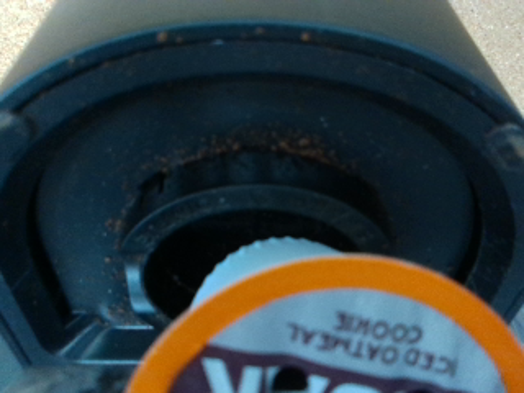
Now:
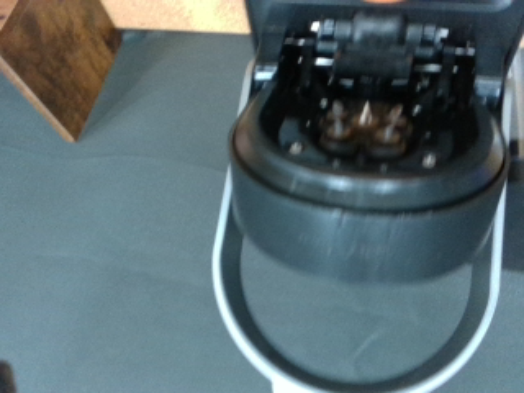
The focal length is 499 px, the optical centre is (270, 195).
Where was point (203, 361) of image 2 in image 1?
out of view
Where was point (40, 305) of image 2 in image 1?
out of view
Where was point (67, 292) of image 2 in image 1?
out of view
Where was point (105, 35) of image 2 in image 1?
out of view
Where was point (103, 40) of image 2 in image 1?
out of view
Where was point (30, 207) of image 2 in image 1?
out of view
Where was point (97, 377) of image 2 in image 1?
out of view
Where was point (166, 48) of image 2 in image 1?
out of view
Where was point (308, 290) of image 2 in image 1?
out of view
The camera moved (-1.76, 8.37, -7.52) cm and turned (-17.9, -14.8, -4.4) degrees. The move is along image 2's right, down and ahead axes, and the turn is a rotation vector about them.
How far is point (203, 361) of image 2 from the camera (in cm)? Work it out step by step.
In image 1: out of view, so can't triangulate
Depth by eye ≈ 44.2 cm
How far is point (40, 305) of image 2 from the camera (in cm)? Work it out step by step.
In image 1: out of view, so can't triangulate
Depth by eye ≈ 48.1 cm
